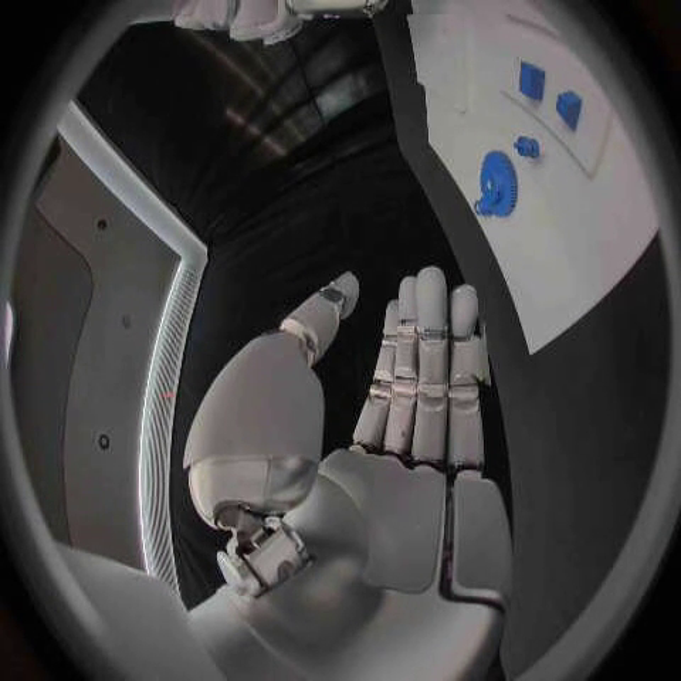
Can you tell me whether pixel <302, 179> or pixel <288, 151> is closer to the camera?
Answer: pixel <288, 151>
900 millimetres — is pixel <195, 305> closer than that to the camera? Reply YES or NO.
Answer: NO
From this vantage point, how far off is pixel <319, 161>? Report lengths in mm. Just the number.
Answer: 1131
What's the camera's distance to pixel <192, 205>? Report lengths in mm. Just the number.
Answer: 1115
Calculate the distance from pixel <319, 161> to pixel <195, 305>. Report lengths in mm. Just the number.
Answer: 1289
How far into the scene is pixel <217, 308>, counting from the camera? Report lengths in mm. Just the number.
Answer: 1141
How far away does pixel <219, 280> sit from the point where this was shot? Report lengths in mm. Just the number.
Answer: 1243
